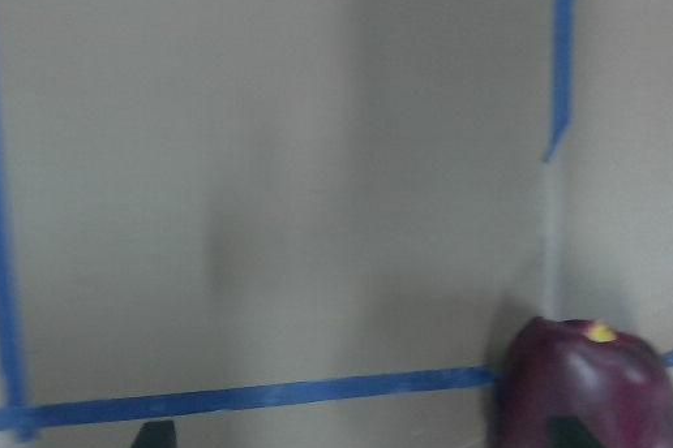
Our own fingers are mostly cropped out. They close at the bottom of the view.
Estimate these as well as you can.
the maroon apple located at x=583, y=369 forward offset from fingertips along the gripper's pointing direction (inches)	4
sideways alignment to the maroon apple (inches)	right 4
